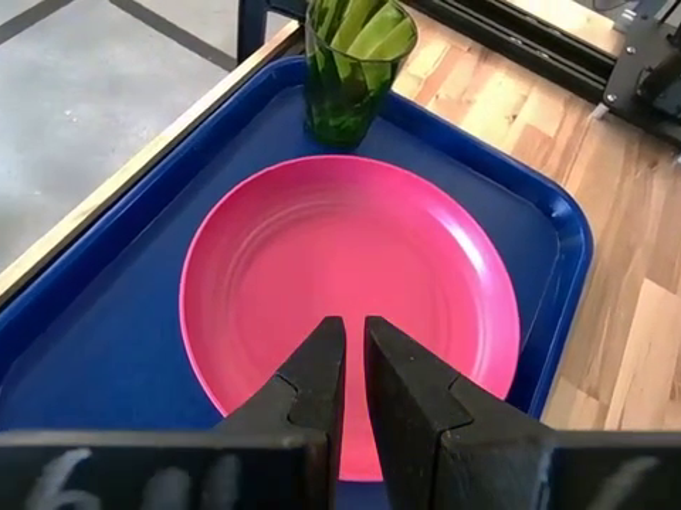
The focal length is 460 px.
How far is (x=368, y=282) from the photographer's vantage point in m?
0.377

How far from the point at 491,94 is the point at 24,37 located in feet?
5.656

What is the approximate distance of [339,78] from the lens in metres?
0.373

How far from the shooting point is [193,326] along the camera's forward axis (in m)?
0.309

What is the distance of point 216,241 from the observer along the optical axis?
0.342 meters

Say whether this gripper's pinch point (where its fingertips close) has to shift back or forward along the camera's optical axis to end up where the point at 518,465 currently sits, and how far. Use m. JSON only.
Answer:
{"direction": "back", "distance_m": 0.067}

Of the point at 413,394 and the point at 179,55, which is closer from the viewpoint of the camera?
the point at 413,394

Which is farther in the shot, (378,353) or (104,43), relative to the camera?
(104,43)

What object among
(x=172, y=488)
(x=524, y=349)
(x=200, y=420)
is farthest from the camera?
(x=524, y=349)

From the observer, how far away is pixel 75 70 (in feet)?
4.977

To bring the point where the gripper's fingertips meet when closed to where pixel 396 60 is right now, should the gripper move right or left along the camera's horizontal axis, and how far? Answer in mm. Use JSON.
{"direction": "right", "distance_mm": 39}

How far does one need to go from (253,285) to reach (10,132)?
4.714 feet

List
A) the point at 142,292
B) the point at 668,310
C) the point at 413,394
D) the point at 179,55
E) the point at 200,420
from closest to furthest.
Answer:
1. the point at 413,394
2. the point at 200,420
3. the point at 142,292
4. the point at 668,310
5. the point at 179,55

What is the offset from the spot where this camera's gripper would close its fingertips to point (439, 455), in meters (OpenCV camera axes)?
(0.009, 0.006, -0.049)

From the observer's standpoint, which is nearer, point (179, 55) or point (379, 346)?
point (379, 346)

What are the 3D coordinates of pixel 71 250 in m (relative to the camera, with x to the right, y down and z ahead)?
(-0.197, -0.004, 0.324)

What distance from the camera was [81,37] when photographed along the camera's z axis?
5.218 ft

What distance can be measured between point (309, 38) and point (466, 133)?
7.26 inches

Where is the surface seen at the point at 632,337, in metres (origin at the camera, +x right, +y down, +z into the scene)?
(0.257, 0.074, 0.416)

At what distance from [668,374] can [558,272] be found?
124 millimetres

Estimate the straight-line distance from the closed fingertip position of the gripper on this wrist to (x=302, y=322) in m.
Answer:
0.243

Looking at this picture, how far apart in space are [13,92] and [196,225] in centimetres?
149.4

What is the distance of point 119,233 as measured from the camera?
0.349 m

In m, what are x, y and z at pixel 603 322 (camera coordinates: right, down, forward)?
(0.234, 0.060, 0.419)

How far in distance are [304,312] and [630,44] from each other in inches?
21.72

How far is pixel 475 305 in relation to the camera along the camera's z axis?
37.8cm

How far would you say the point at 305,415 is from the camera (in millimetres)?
61
